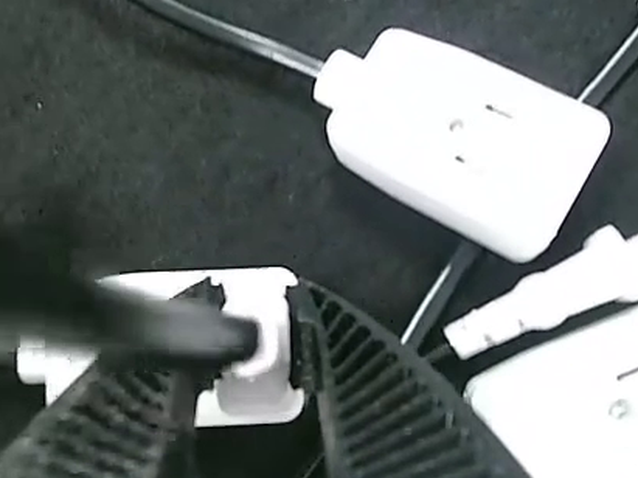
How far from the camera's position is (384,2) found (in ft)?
0.522

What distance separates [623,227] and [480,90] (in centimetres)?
4.5

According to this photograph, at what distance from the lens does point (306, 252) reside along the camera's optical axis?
0.154 metres

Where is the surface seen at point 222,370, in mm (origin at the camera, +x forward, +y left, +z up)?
(116, 16, -21)

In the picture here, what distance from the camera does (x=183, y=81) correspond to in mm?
159

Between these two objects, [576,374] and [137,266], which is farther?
[137,266]

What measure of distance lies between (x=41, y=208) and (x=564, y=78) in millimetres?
120

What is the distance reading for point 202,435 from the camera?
0.150m

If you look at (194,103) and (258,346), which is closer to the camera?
(258,346)

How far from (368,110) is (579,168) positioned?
0.134ft

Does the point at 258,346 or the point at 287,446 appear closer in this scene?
the point at 258,346

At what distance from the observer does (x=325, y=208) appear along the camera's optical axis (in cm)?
15.4

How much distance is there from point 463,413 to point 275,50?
3.59 inches

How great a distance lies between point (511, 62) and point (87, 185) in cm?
9.9

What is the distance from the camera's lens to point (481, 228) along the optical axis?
0.136 meters

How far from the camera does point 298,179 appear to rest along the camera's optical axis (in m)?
0.155

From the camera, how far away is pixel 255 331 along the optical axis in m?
0.121

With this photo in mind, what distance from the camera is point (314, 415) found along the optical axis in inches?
5.86

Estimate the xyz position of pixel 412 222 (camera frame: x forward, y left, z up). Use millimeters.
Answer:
(153, -20, 4)

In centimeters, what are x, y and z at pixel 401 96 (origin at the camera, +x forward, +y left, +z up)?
(13.7, -1.6, 2.8)

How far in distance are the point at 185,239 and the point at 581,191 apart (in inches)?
3.40
